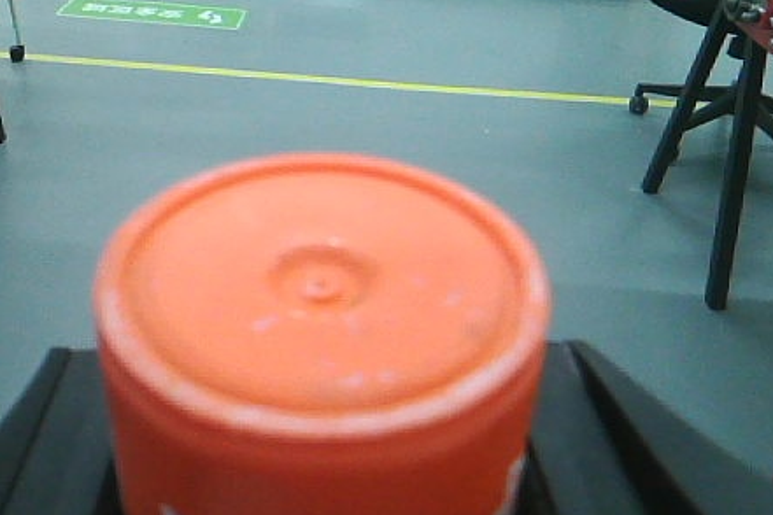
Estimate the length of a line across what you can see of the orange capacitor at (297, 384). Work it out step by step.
Actual span ~ 3.8 cm
Endpoints: (106, 384), (538, 384)
Span in pixels = 538 - 106 = 432 px
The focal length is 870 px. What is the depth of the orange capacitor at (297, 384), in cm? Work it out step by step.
Depth = focal length * actual span / span in pixels = 870 * 3.8 / 432 = 7.7 cm
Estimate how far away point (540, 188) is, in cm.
240.9
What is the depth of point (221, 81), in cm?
302.4
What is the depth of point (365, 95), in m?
2.97
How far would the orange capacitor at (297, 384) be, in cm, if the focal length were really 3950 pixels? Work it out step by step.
Depth = focal length * actual span / span in pixels = 3950 * 3.8 / 432 = 34.7 cm
